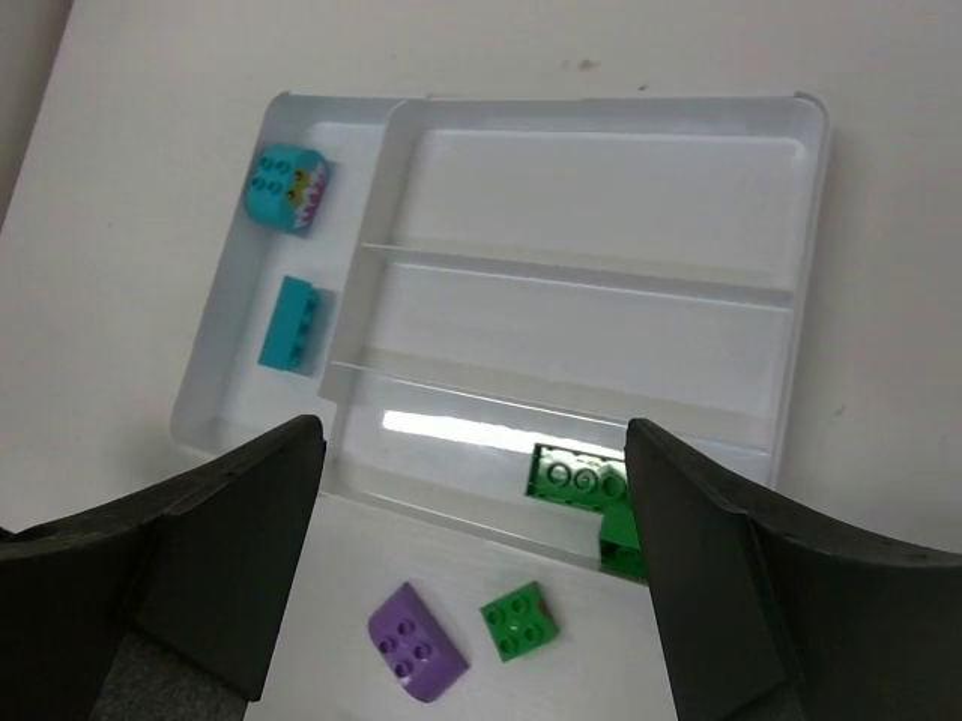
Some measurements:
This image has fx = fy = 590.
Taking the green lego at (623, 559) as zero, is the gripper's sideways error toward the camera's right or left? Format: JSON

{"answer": "left"}

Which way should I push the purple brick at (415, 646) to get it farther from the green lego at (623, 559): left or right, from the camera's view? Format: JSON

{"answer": "left"}

